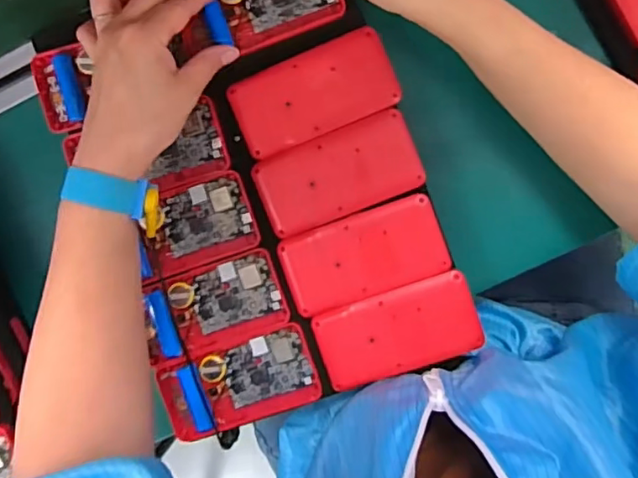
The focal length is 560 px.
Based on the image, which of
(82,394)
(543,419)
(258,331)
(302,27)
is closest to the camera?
(543,419)

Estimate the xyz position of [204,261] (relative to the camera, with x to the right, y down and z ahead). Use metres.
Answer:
(-0.089, 0.015, 0.446)

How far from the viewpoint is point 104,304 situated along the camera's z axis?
368 millimetres

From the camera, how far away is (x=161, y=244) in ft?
1.455

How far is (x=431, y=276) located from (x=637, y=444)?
168 mm

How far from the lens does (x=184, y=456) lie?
1.278 metres

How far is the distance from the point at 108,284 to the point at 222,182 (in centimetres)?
11.3

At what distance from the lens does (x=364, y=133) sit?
41.0 cm

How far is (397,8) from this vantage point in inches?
13.25

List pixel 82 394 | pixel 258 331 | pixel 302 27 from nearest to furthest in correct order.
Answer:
1. pixel 82 394
2. pixel 302 27
3. pixel 258 331

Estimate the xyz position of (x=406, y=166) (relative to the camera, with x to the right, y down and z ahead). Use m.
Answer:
(0.065, -0.055, 0.408)

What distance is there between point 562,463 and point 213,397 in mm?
272

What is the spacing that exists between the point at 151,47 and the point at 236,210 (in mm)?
140

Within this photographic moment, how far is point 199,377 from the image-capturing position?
450mm

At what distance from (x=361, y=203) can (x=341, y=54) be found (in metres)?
0.112

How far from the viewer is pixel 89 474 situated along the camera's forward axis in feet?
1.097

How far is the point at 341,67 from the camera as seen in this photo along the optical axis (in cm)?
40.4

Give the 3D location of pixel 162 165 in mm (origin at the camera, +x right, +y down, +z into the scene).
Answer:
(-121, -59, 438)

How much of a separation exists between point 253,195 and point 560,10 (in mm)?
278

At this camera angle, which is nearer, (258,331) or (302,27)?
(302,27)

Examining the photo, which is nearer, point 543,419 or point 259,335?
point 543,419

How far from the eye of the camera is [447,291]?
422mm

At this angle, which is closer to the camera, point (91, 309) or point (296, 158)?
point (91, 309)
